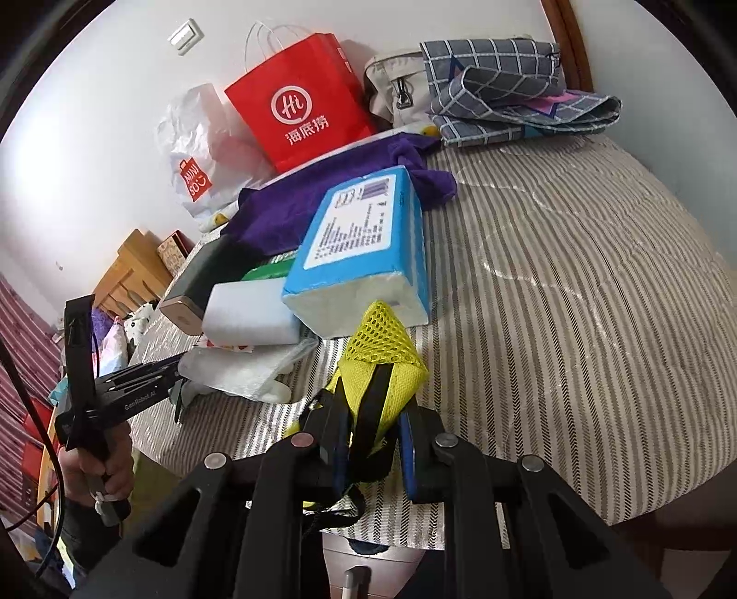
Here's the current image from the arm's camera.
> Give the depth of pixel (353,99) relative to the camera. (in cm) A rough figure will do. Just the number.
42
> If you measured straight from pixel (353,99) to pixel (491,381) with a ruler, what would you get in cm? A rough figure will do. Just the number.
52
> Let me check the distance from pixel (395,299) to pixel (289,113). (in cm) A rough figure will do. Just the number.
50
